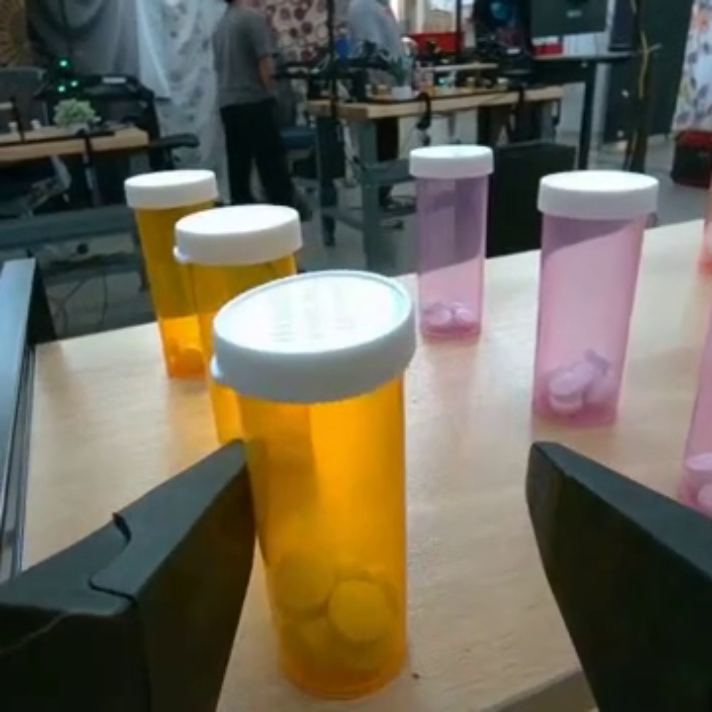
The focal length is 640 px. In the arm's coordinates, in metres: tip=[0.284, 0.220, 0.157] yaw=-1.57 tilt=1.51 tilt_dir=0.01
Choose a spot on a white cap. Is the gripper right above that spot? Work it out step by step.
White cap: at (315, 333)
Spot straight below the gripper: (409, 575)
Error right in the picture ≈ -0.012 m
Error up in the picture ≈ -0.022 m (as if seen from straight overhead; perspective puts the point's pixel above the landing spot)
Picture right, in the arm's axes = (cos(yaw), sin(yaw)) = (cos(-1.57), sin(-1.57)) = (0.001, -1.000)
Picture up, in the arm's axes = (-sin(yaw), cos(yaw)) = (1.000, 0.001)
Move = error right · picture right + error up · picture up = -0.012 · (0.001, -1.000) + (-0.022) · (1.000, 0.001) = (-0.022, 0.012) m
Target = tip + move = (0.284, 0.220) + (-0.022, 0.012) = (0.262, 0.232) m
Length of the move = √((-0.022)² + 0.012²) = 0.025 m
Lined up (within 0.02 m)? 0.025 ≥ 0.02, so no
